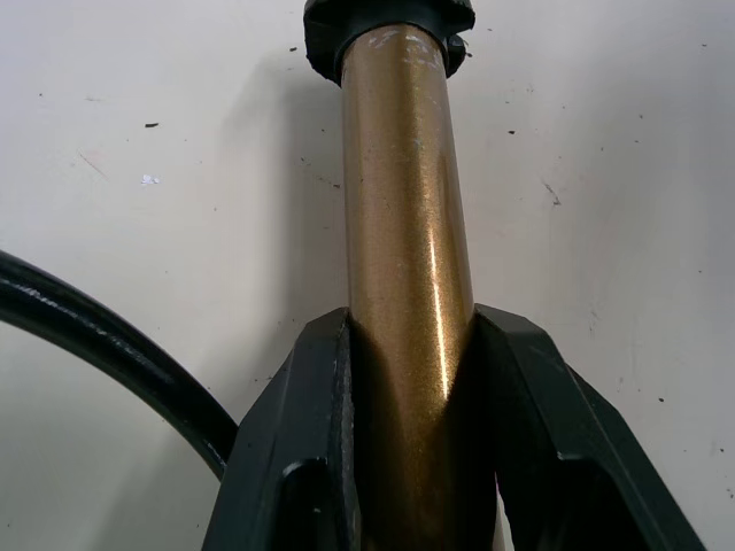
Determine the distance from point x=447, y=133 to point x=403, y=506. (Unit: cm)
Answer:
7.3
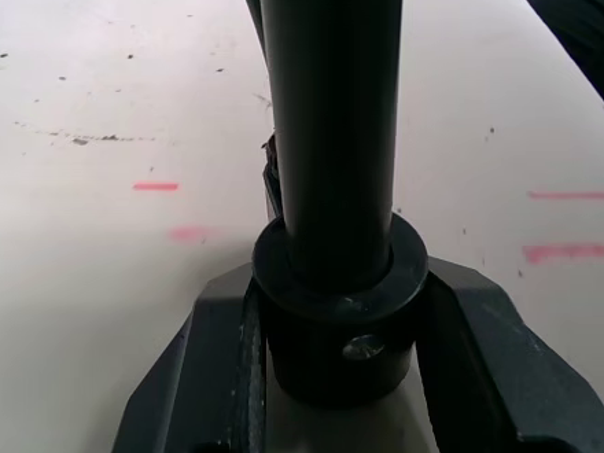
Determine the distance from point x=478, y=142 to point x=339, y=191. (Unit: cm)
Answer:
10.3
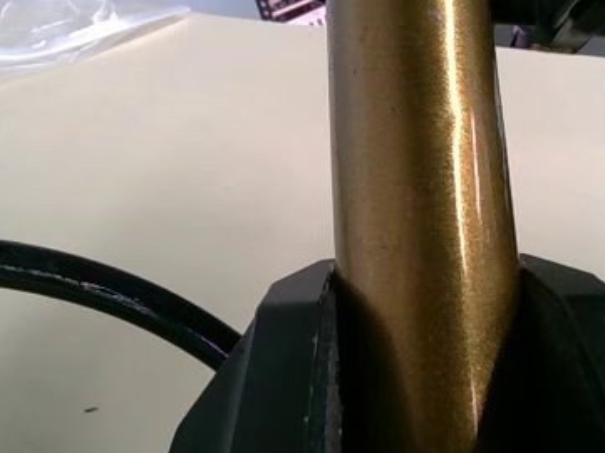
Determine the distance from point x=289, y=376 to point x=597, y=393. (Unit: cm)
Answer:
3.0
